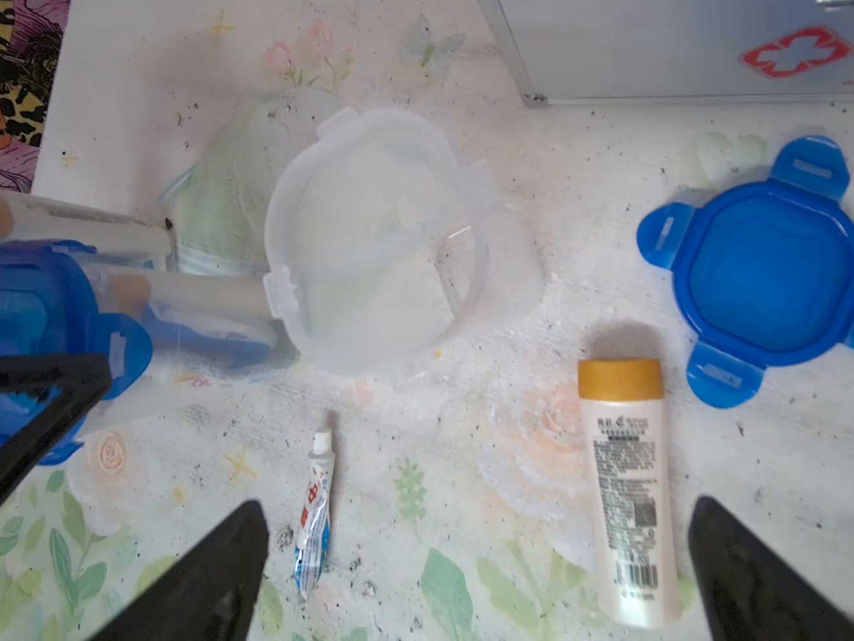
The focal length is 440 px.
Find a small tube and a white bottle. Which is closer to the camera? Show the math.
Small tube: at (315, 515), depth ≈ 28.5 cm
White bottle: at (619, 387), depth ≈ 22.7 cm
Compare the depths: 22.7 < 28.5
Answer: white bottle
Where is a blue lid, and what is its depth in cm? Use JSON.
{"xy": [779, 292], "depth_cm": 22.0}
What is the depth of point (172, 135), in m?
0.372
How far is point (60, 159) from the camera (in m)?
0.417
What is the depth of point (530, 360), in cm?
26.6
